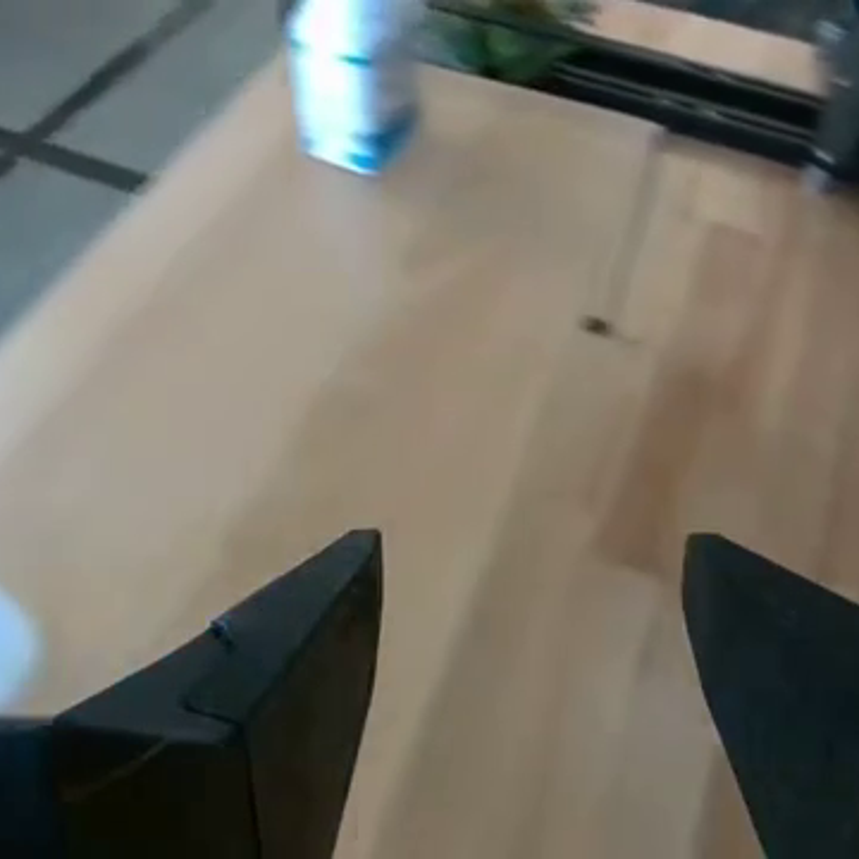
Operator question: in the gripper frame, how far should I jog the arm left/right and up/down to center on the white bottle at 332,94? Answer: You'd move 2.8 inches to the left and 3.1 inches up.
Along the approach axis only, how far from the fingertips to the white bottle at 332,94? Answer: Roughly 9.7 inches.
